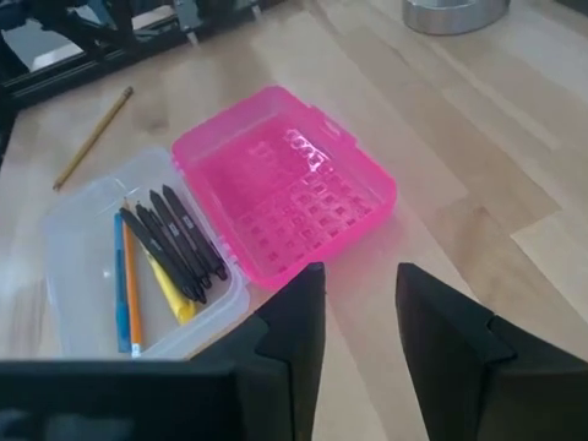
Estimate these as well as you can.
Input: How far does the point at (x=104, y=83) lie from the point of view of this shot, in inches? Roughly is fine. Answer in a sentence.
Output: The distance between the lens and the point at (x=104, y=83) is 25 in.
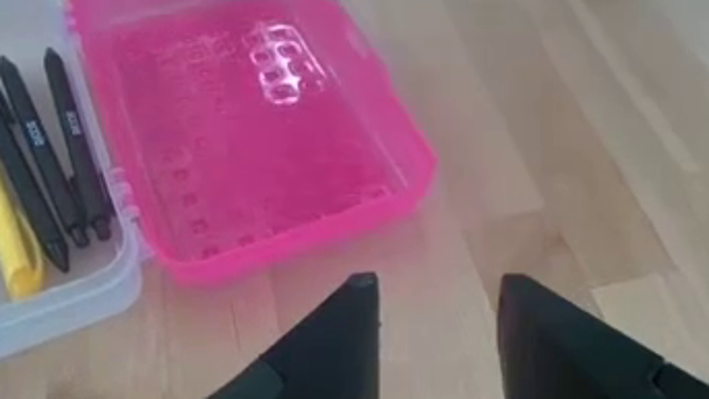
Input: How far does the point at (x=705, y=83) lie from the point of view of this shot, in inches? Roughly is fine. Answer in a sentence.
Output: The distance between the lens and the point at (x=705, y=83) is 16 in.
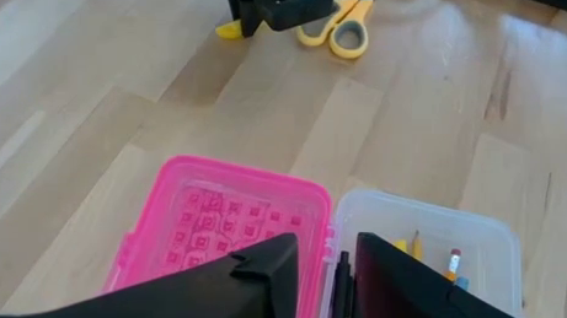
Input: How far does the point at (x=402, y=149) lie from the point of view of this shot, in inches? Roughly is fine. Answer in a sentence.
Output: The distance between the lens and the point at (x=402, y=149) is 14 in.
